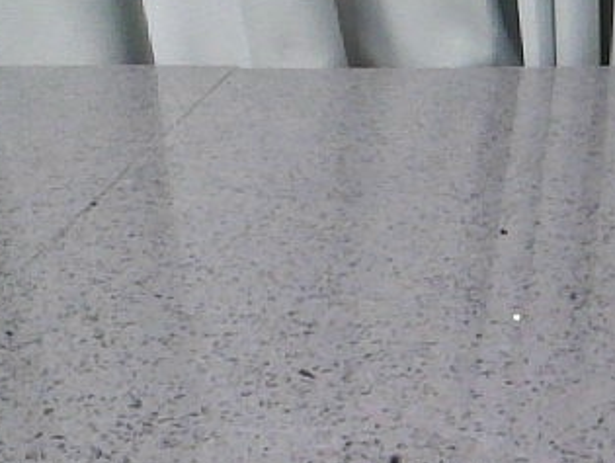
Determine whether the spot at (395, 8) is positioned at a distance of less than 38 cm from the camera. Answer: No
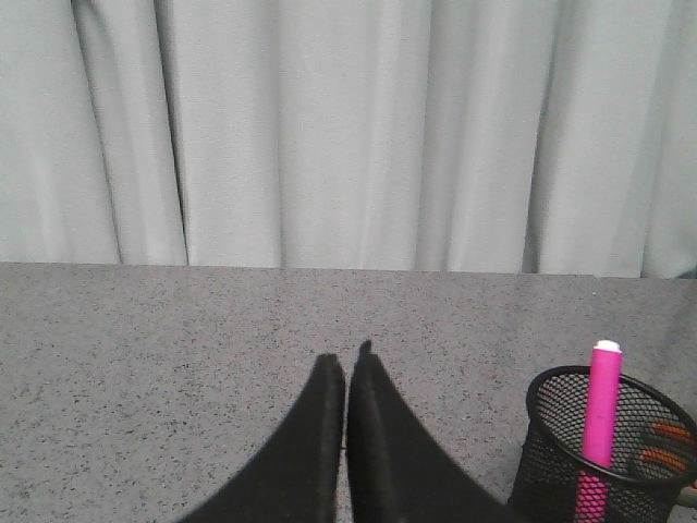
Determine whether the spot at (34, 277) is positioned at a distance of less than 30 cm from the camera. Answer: No
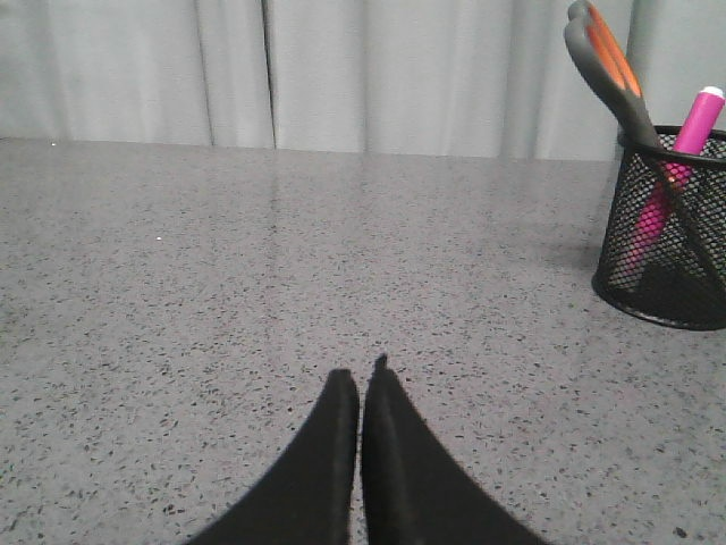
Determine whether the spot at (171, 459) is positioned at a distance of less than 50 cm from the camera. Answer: Yes
